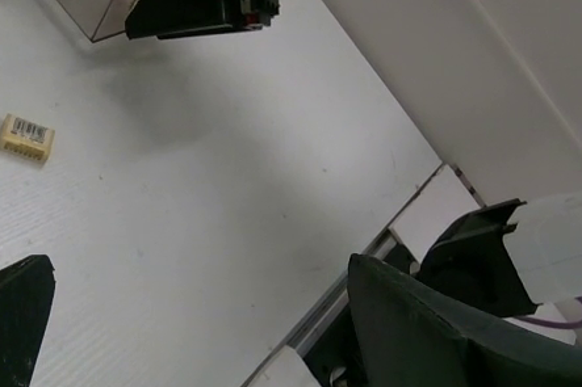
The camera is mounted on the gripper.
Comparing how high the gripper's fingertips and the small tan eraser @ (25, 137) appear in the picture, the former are lower.
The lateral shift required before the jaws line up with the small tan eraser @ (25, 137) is 11.7 cm left.
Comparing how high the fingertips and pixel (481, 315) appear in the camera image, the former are higher.
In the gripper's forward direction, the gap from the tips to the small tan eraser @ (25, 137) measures 16.3 cm.
